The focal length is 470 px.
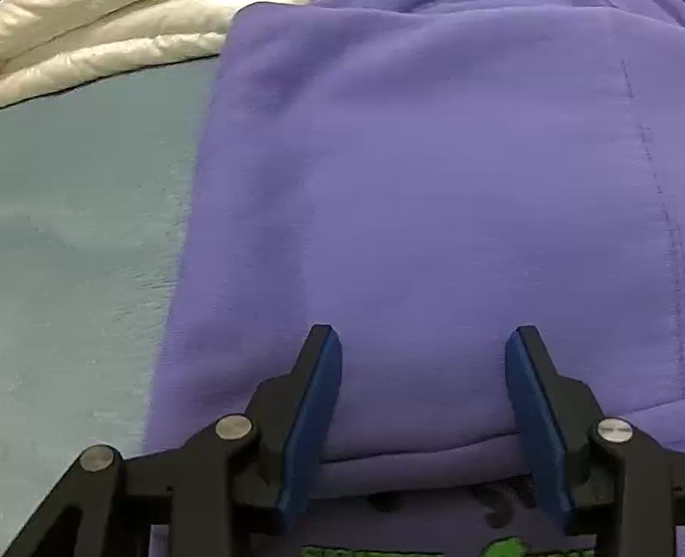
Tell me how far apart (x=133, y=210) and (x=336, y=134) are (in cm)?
8.6

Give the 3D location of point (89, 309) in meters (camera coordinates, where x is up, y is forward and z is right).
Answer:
(-0.013, 0.154, -0.092)

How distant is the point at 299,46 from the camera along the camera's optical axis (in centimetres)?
17.2

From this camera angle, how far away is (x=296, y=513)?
0.076m

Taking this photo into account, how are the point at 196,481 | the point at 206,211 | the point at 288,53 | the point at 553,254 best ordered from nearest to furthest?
the point at 196,481 → the point at 553,254 → the point at 206,211 → the point at 288,53

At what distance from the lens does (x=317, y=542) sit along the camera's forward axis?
0.341 feet

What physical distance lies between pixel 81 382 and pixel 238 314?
70mm

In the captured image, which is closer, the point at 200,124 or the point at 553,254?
the point at 553,254

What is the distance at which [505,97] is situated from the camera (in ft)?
0.495

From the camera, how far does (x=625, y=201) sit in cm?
11.9

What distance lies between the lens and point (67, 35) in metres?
0.209

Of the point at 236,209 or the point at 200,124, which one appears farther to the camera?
the point at 200,124

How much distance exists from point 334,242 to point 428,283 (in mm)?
30

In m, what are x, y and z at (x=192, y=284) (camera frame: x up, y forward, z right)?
(-0.002, 0.128, -0.042)

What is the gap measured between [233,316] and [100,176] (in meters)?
0.113

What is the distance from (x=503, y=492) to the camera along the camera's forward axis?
3.97 inches

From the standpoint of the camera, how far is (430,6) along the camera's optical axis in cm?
18.2

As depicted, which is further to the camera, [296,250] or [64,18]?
[64,18]

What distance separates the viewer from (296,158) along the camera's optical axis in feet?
0.496

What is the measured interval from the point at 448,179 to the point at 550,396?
0.247 ft

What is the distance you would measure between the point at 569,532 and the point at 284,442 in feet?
0.171

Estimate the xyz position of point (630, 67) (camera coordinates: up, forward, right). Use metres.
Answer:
(0.076, 0.137, 0.105)

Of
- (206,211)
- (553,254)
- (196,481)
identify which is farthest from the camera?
(206,211)
